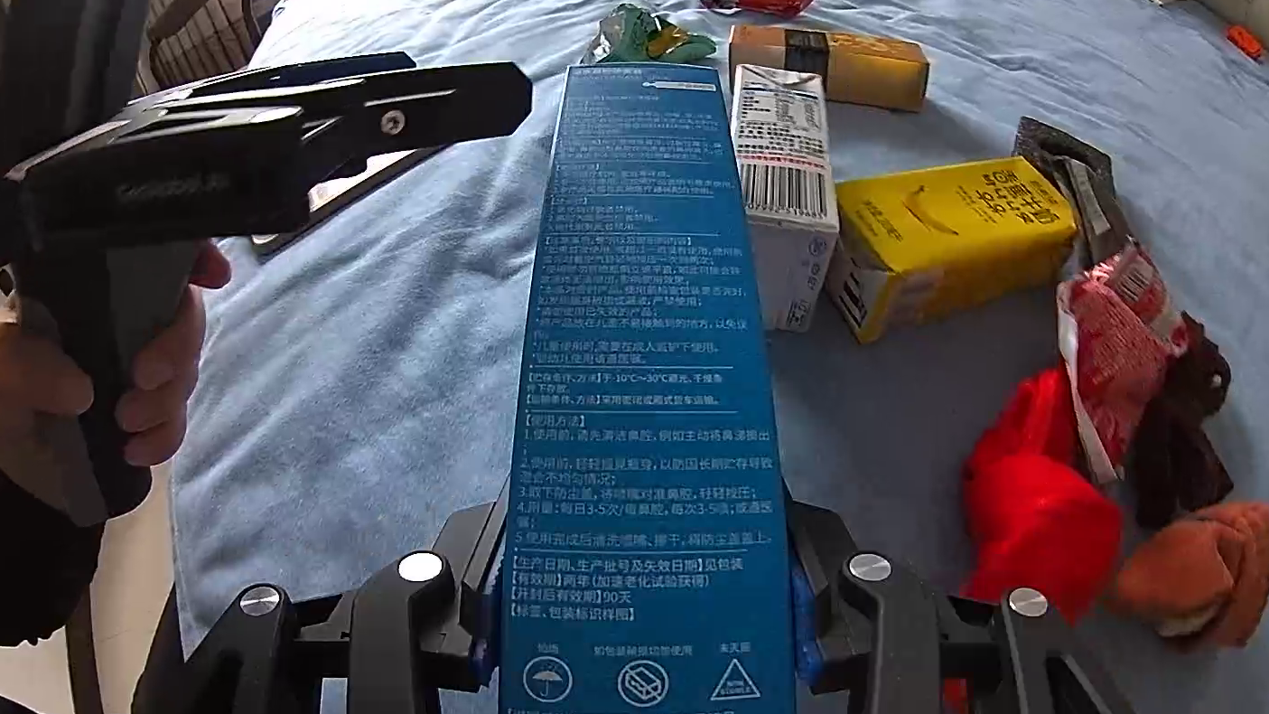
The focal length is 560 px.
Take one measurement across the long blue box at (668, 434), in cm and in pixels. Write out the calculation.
Physical span ≈ 4.4 cm
Opposite edges: (516, 434), (775, 434)
Span in pixels = 775 − 516 = 259 px
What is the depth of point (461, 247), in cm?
25.4
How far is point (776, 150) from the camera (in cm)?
18.5
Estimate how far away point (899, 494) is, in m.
0.15
